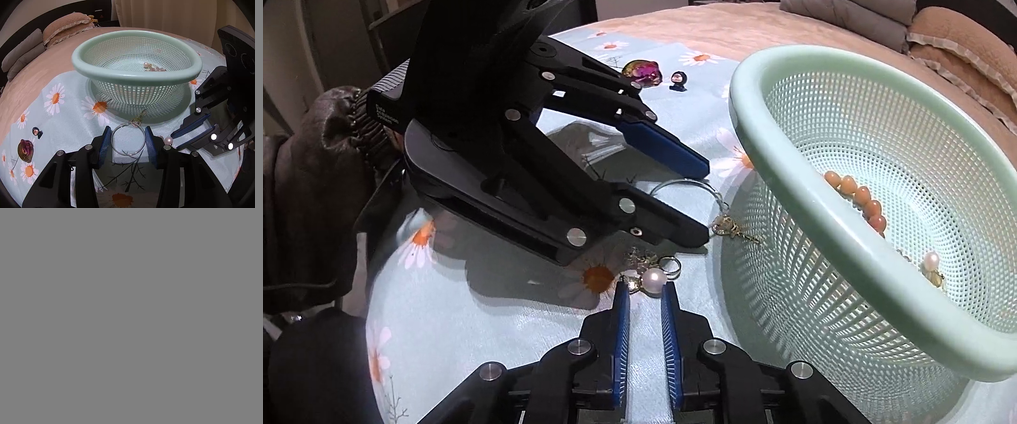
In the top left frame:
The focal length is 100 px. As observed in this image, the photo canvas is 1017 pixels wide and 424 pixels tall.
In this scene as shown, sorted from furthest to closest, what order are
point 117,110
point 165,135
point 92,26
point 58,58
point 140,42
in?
point 92,26 → point 58,58 → point 140,42 → point 117,110 → point 165,135

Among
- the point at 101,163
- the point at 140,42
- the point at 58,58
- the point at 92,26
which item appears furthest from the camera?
the point at 92,26

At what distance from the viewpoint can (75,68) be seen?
0.10 metres

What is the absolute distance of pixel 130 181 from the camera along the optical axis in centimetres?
8.3

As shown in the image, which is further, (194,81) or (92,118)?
(194,81)

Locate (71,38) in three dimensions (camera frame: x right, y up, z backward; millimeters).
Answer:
(-530, 615, -665)

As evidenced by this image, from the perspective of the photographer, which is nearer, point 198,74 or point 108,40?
point 198,74

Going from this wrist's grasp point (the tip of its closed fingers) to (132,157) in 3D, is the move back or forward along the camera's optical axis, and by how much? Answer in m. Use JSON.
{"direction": "back", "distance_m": 0.027}

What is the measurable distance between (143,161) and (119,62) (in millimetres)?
216

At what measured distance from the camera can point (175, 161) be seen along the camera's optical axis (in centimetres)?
5.8

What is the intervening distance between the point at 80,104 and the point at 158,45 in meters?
0.21

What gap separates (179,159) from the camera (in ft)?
0.19

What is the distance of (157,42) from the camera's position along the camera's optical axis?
19.4 centimetres

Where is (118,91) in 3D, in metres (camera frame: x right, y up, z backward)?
(-0.010, 0.013, -0.106)

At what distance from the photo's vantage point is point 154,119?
0.448 feet

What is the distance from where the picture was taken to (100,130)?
0.12m

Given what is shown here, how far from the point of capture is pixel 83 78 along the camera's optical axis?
0.17 metres

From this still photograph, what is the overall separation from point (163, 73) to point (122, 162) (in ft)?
0.33

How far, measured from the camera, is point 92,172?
87mm

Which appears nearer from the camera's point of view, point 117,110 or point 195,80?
point 117,110

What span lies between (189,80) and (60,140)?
17.5cm

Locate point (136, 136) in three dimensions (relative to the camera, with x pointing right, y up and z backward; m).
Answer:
(0.012, -0.041, -0.121)

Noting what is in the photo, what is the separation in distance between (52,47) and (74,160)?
106.2 centimetres

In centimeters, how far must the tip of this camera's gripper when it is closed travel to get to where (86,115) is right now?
6.1

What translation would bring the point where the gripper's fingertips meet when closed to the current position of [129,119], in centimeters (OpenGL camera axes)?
(0.4, 1.4, -0.7)

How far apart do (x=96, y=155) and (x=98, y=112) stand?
0.08 m

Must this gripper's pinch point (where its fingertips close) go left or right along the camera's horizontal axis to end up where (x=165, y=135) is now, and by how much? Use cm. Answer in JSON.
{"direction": "right", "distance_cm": 5.0}
